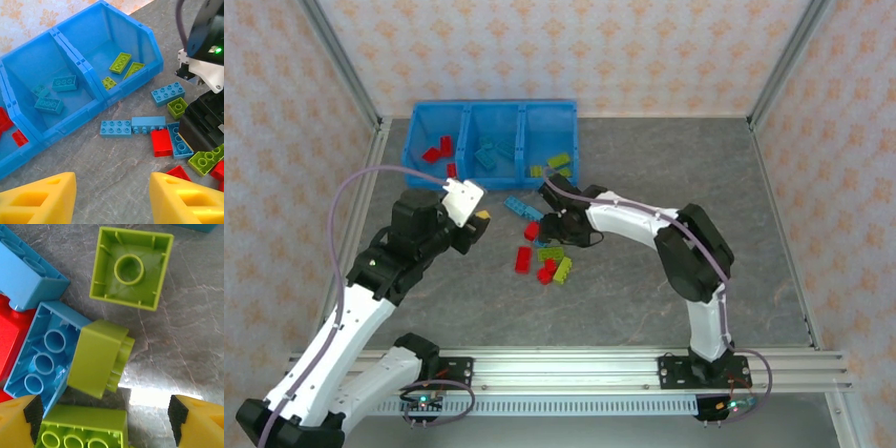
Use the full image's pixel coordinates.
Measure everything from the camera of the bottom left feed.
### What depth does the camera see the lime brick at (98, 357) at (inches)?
approx. 3.3 inches

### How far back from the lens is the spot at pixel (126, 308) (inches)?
approx. 4.2 inches

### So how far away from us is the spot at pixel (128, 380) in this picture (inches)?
approx. 4.6 inches

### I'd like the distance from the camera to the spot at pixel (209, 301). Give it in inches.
approx. 3.9 inches

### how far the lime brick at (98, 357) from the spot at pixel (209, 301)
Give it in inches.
approx. 2.6 inches

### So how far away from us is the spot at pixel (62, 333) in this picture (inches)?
approx. 3.8 inches

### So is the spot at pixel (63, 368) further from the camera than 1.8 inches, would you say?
yes

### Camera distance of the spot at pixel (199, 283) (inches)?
approx. 3.8 inches

